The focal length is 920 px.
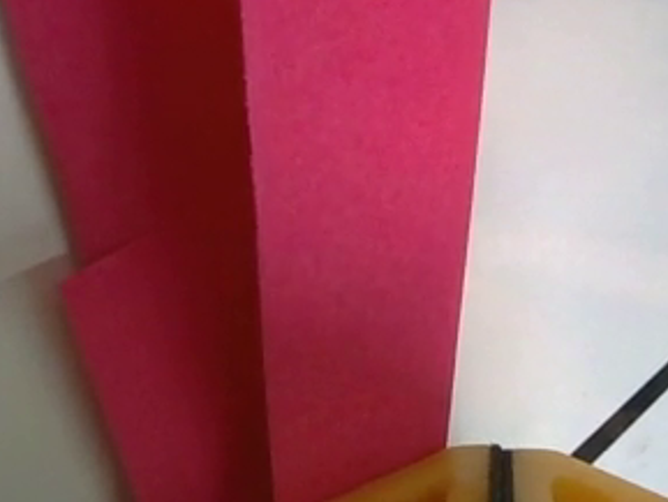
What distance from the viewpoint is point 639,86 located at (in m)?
0.119

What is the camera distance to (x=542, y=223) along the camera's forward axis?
0.357 ft

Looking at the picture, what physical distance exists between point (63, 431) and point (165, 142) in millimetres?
23

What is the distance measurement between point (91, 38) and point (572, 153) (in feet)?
0.210

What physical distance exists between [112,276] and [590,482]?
0.044m

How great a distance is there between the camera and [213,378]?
7.6 centimetres

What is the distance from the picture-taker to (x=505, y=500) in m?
0.078

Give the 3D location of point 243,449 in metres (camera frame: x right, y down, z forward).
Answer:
(-0.007, 0.016, 0.079)

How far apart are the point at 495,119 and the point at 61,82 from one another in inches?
1.95

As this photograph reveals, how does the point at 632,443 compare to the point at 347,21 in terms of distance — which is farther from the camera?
the point at 632,443

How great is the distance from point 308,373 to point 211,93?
0.023m

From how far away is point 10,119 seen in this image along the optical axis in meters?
0.068

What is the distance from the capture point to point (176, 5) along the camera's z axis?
0.066 metres

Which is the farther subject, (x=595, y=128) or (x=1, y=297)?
(x=595, y=128)

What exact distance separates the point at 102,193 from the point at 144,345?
1.2 centimetres

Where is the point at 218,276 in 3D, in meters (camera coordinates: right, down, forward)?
(-0.009, 0.002, 0.074)

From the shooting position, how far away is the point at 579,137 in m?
0.111

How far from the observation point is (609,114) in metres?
0.115

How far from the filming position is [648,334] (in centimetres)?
12.7

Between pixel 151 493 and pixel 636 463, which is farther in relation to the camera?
pixel 636 463

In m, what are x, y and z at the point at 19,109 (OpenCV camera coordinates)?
(-0.022, -0.010, 0.068)
